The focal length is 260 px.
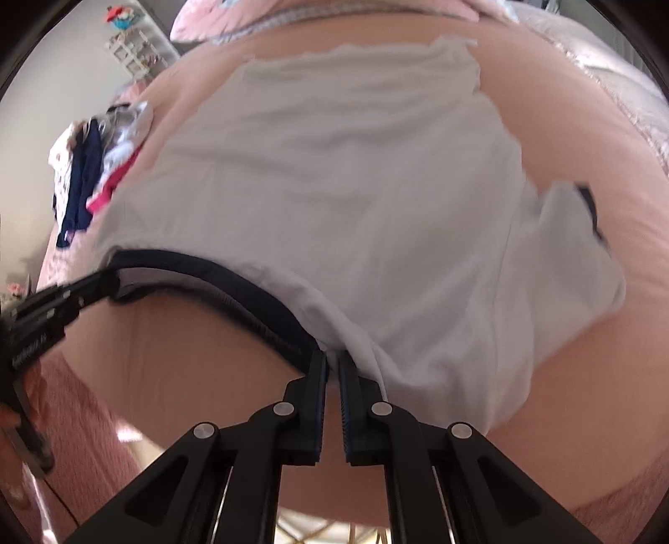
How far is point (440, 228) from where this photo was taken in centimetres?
12.8

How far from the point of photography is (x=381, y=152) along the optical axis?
0.495ft

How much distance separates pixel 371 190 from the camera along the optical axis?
144mm

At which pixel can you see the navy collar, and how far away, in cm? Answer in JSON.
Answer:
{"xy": [234, 285], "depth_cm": 12.6}

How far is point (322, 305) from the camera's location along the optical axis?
11.4 cm

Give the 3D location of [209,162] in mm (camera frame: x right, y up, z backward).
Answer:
(-101, 103, -175)

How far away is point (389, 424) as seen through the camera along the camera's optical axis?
0.068 m

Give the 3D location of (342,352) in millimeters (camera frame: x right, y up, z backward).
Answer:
(3, -27, -110)

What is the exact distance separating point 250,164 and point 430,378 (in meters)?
0.178

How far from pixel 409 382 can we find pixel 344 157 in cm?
13.8

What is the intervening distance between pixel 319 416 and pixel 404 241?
3.72 inches

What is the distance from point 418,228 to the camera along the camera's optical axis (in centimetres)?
12.9

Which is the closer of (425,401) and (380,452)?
(380,452)

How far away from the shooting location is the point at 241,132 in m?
0.176

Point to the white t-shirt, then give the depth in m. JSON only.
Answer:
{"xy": [356, 201], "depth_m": 0.144}

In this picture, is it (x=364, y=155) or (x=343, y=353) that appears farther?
(x=364, y=155)

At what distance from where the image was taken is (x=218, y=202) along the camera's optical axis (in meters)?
0.160

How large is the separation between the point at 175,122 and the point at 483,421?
402 mm
